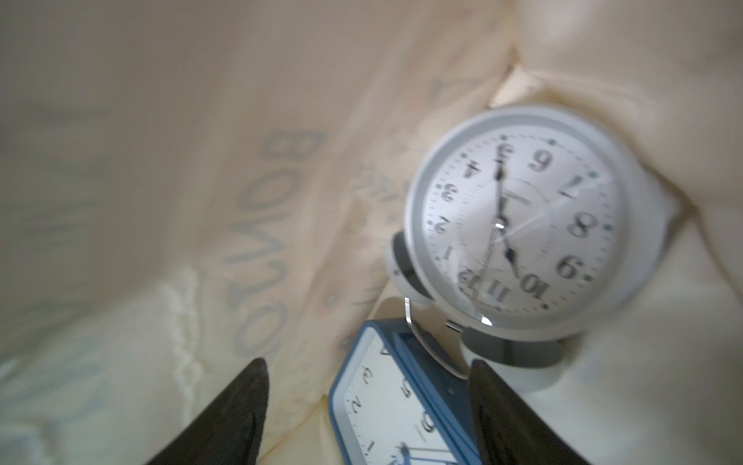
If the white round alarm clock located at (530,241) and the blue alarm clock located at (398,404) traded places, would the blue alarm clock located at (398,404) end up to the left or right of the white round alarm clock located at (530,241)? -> right
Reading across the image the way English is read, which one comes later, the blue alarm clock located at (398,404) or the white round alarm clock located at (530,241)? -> the white round alarm clock
